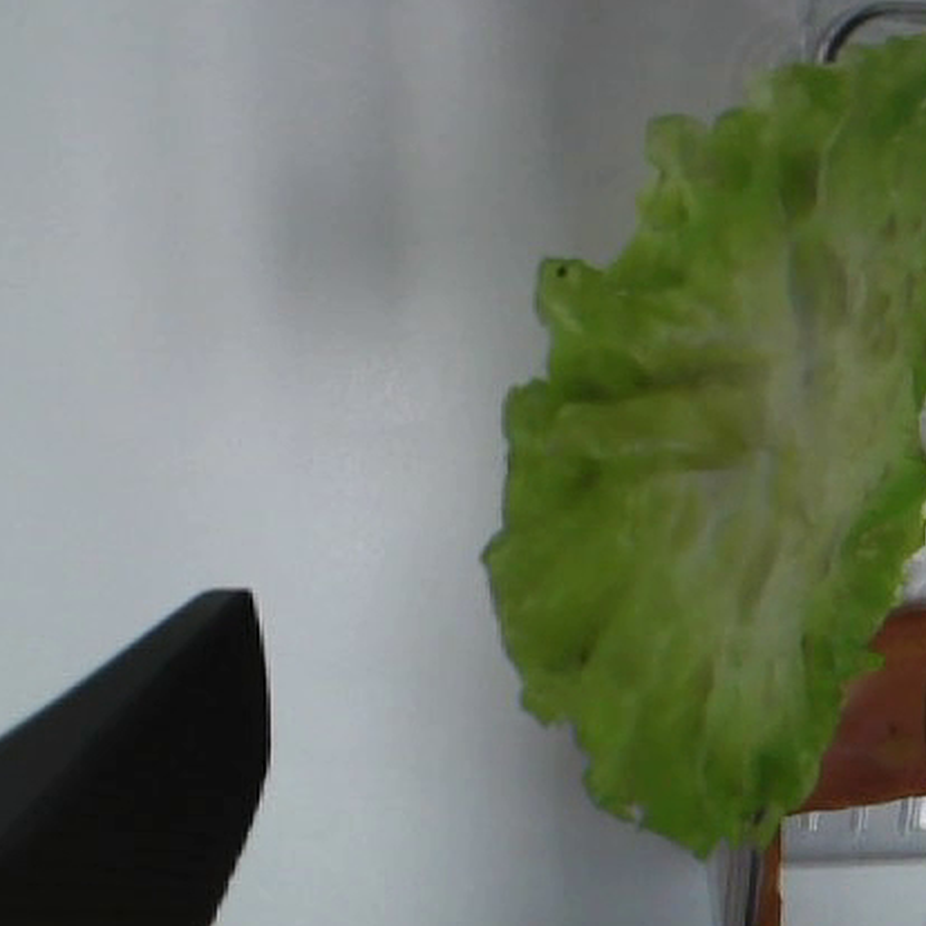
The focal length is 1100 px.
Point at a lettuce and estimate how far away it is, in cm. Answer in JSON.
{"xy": [748, 446], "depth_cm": 14.7}
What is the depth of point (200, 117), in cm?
19.0
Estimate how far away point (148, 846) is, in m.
0.091
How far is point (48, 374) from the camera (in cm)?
19.9
